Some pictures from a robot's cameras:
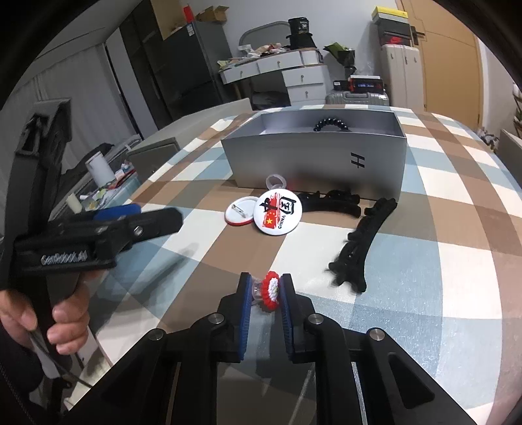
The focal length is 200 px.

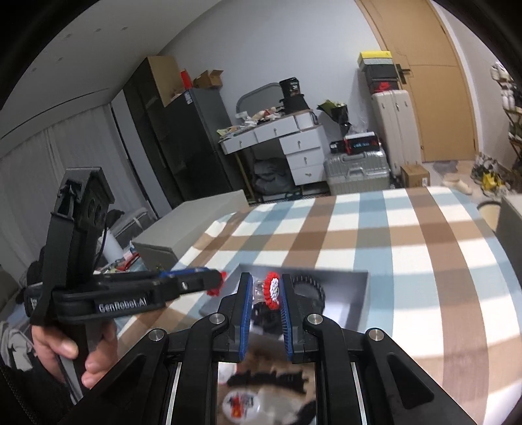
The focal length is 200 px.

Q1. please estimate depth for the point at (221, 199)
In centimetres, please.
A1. The picture puts the point at (221, 199) at a depth of 74.3cm.

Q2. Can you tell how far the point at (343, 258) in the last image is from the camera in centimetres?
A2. Seen from the camera, the point at (343, 258) in the last image lies at a depth of 31.7cm.

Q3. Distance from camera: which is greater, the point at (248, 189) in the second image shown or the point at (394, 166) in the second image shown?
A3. Seen from the camera, of the point at (248, 189) in the second image shown and the point at (394, 166) in the second image shown the further one is the point at (248, 189) in the second image shown.

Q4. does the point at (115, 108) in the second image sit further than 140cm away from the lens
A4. Yep

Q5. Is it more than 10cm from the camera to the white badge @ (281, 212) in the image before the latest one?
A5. Yep

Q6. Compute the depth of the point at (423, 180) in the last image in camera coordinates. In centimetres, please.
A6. The depth of the point at (423, 180) in the last image is 102.9cm.

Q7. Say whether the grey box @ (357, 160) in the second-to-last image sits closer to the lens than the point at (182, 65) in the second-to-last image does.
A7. Yep

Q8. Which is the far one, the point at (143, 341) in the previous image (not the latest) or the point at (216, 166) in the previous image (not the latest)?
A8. Of the point at (143, 341) in the previous image (not the latest) and the point at (216, 166) in the previous image (not the latest), the more remote from the camera is the point at (216, 166) in the previous image (not the latest).

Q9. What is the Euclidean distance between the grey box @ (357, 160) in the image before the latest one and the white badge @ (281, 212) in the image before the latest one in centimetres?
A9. Straight-line distance, the grey box @ (357, 160) in the image before the latest one to the white badge @ (281, 212) in the image before the latest one: 8.0cm.

